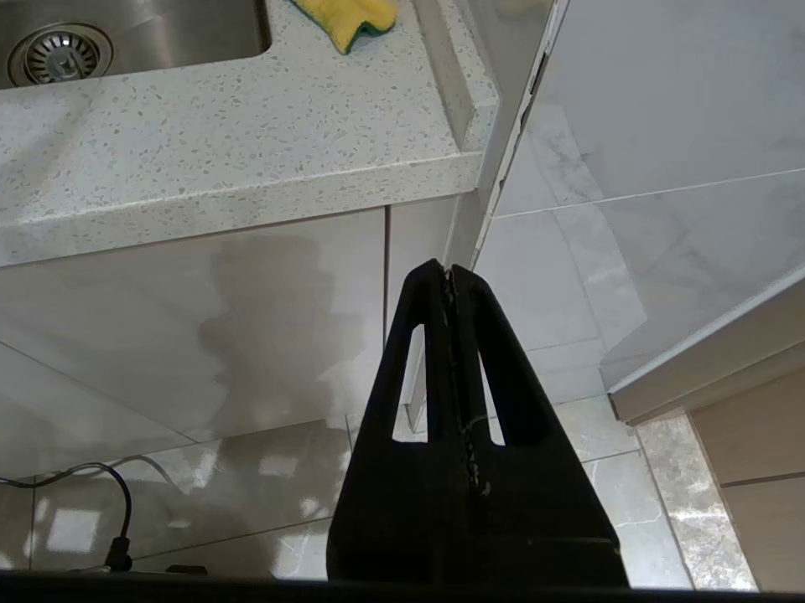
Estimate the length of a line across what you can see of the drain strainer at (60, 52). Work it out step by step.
Actual size ≈ 11.3 cm
Endpoints: (9, 58), (111, 47)
Apparent size = √((111 − 9)² + (58 − 47)²) = 103 px
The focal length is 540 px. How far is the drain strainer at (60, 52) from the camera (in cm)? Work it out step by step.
Depth = focal length × actual size / apparent size = 540 × 11.3 / 103 = 59.2 cm
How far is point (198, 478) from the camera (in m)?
1.209
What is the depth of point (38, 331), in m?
0.487
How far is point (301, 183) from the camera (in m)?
0.323
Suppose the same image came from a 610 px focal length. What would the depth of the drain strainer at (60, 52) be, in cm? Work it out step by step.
Depth = focal length × actual size / apparent size = 610 × 11.3 / 103 = 66.9 cm
